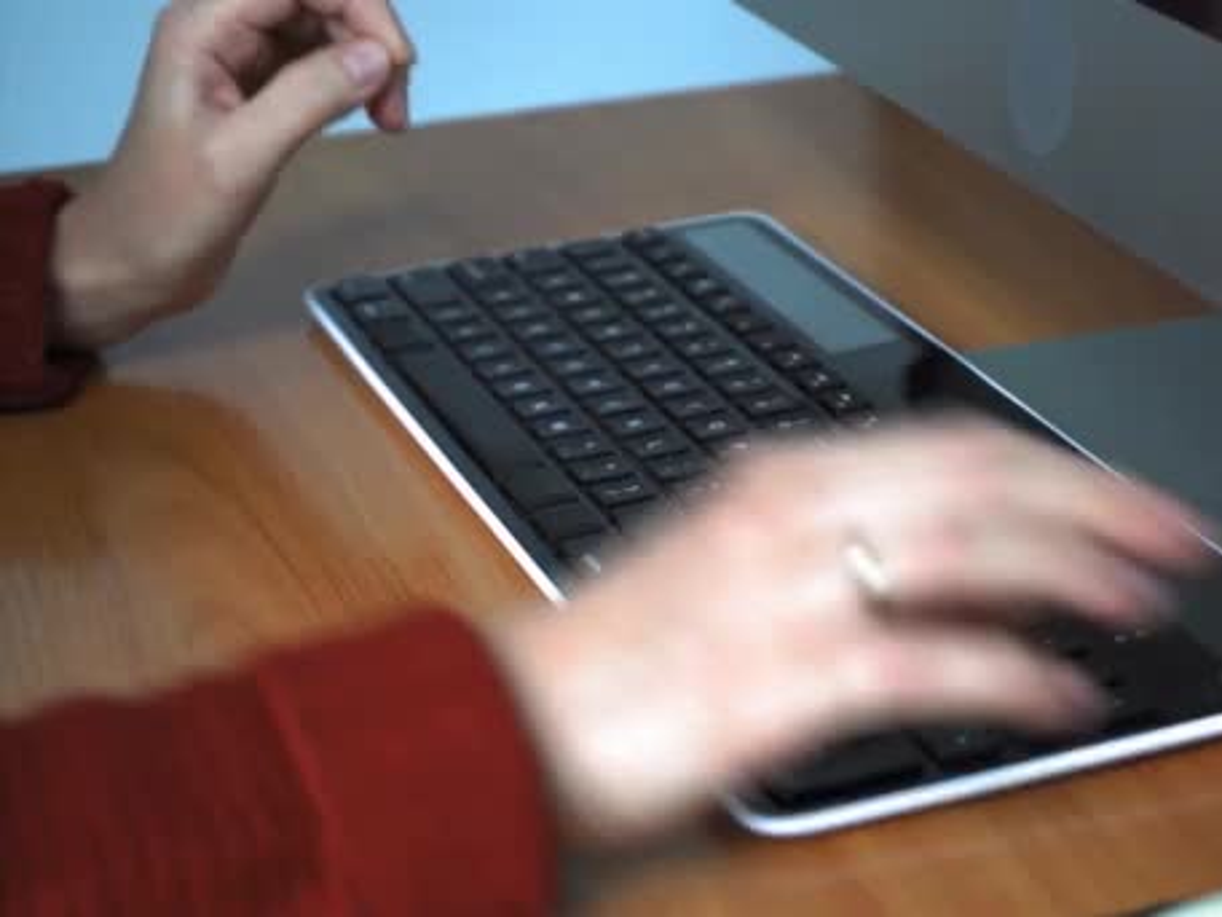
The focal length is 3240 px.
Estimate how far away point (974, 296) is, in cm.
107.8
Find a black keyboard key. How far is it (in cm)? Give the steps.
Position in the image: (850, 770)
Edge pixels: (767, 789), (920, 754)
Size in pixels = √((920 - 767)² + (789 - 754)²) = 157 px
Real size ≈ 3.7 cm
Depth = focal length × real size / size in pixels = 3240 × 3.7 / 157 = 76.4 cm
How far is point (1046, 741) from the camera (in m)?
0.770
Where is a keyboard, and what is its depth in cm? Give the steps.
Position in the image: (652, 435)
Edge pixels: (371, 274), (1118, 757)
Size in pixels = √((1118 - 371)² + (757 - 274)²) = 890 px
Real size ≈ 25.8 cm
Depth = focal length × real size / size in pixels = 3240 × 25.8 / 890 = 93.9 cm
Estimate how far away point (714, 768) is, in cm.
74.5
